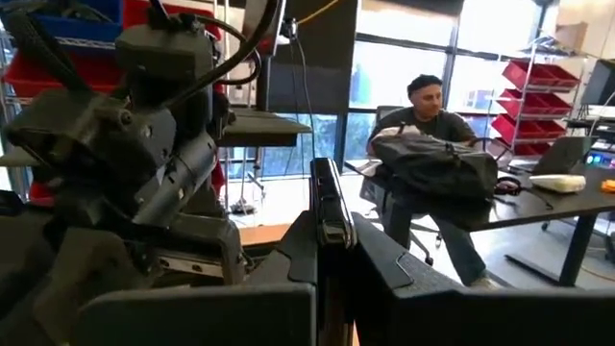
pixel (329, 52) depth (from camera)	11.3 feet.
distance the phone located at (327, 204) to pixel (96, 208)	0.5 feet.
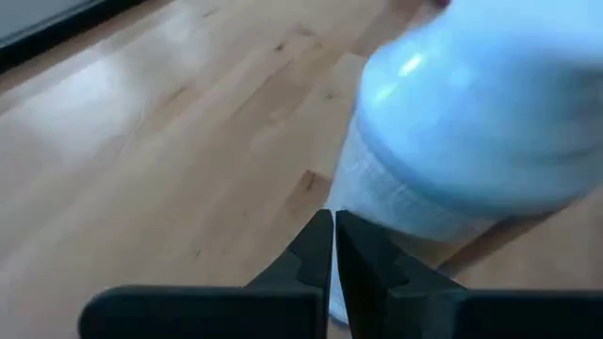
pixel (340, 139) depth (from camera)	1.0 feet.
distance pixel (278, 99) to pixel (555, 239)	0.9 feet.
